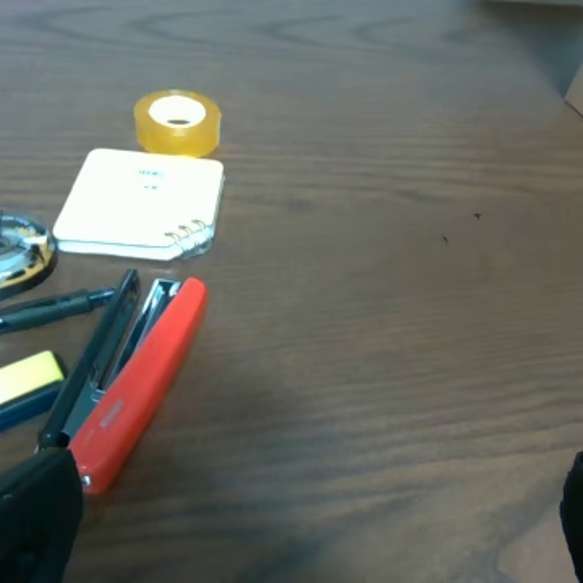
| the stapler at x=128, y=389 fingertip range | 13.6 centimetres |
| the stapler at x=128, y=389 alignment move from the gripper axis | 7.5 centimetres to the left and 5.5 centimetres down |
